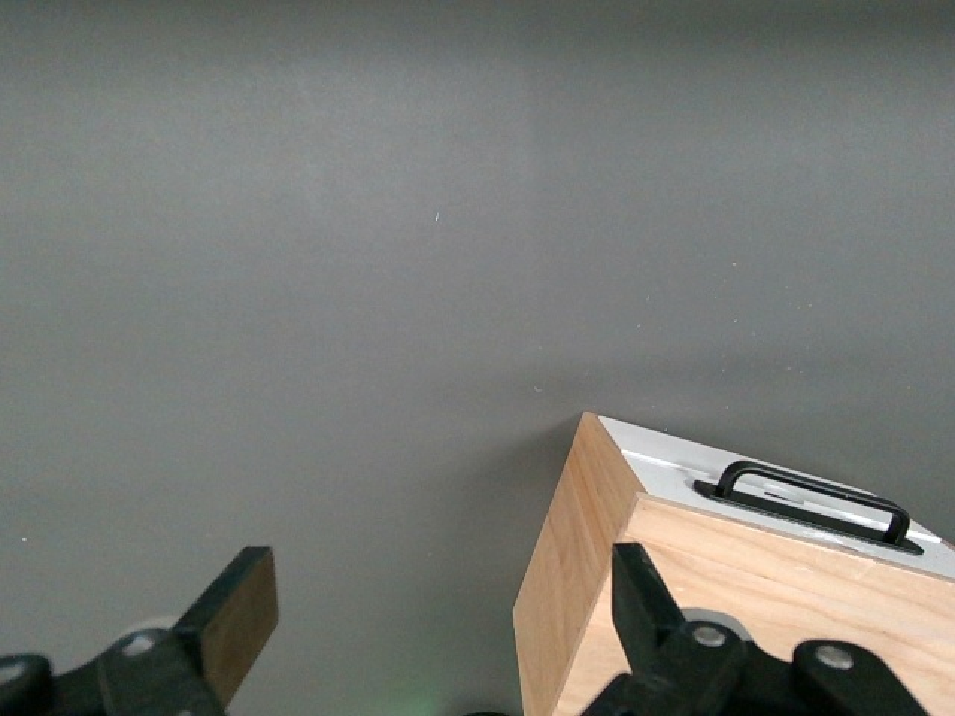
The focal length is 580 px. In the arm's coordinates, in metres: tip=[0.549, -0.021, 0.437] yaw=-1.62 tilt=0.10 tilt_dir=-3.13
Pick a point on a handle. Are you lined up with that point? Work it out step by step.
Handle: pixel (740, 469)
Going straight down, the gripper lands at: (469, 342)
Offset right in the image ≈ 0.219 m
Offset up in the image ≈ -0.081 m
Image right, in the arm's axes = (cos(yaw), sin(yaw)) = (cos(-1.62), sin(-1.62)) = (-0.049, -0.999)
Image up, in the arm's axes = (-sin(yaw), cos(yaw)) = (0.999, -0.049)
Move = offset right · image right + offset up · image up = 0.219 · (-0.049, -0.999) + (-0.081) · (0.999, -0.049) = (-0.092, -0.215) m
Goal = tip + move = (0.549, -0.021) + (-0.092, -0.215) = (0.457, -0.236) m
Length of the move = √((-0.092)² + (-0.215)²) = 0.234 m
Lined up (within 0.02 m)? 0.234 ≥ 0.02, so no
